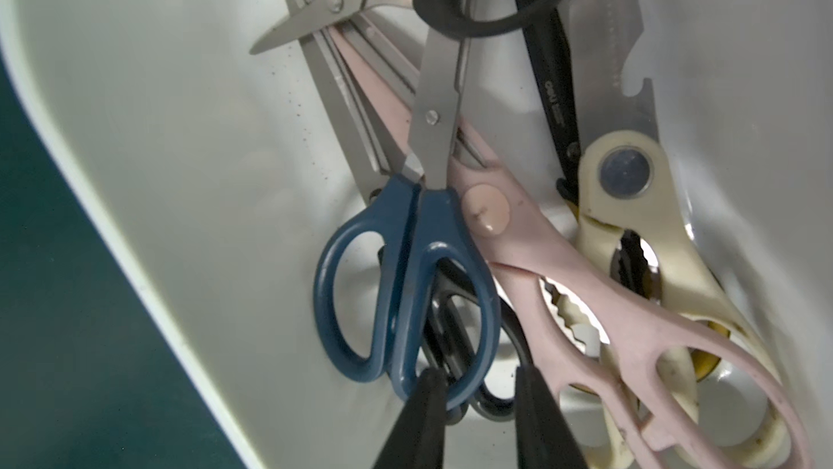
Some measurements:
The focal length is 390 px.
Which is closer to the end-of-arm tool, the storage box @ (115, 78) or the cream shears @ (640, 227)? Answer: the cream shears
